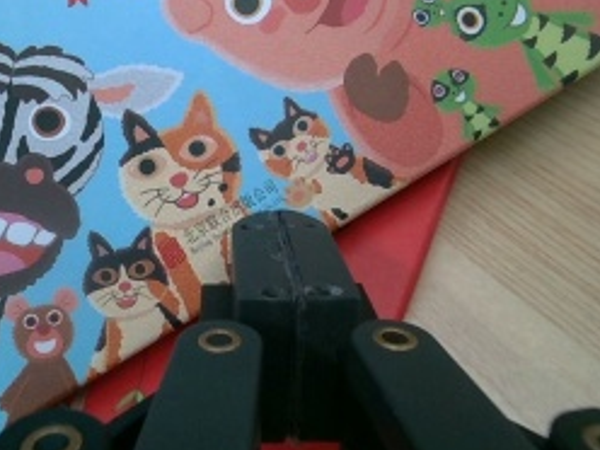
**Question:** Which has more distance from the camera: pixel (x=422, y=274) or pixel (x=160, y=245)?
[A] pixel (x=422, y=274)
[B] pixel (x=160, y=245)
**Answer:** A

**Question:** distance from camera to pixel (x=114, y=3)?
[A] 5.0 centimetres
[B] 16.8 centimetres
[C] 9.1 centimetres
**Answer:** C

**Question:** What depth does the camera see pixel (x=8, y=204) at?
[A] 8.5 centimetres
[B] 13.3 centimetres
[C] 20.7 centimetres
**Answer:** A

